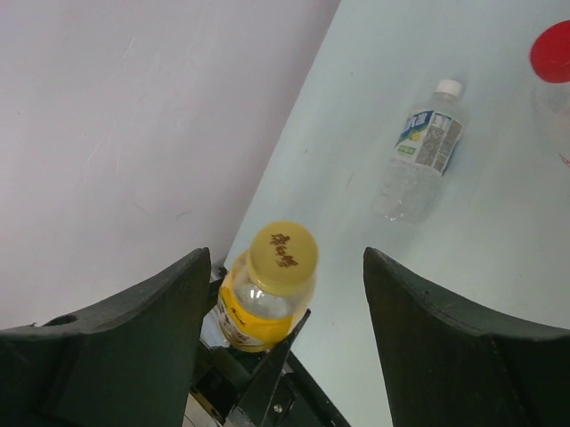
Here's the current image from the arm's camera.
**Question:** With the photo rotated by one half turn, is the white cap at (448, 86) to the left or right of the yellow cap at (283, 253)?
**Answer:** left

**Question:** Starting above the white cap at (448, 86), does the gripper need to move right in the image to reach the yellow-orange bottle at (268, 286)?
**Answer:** no

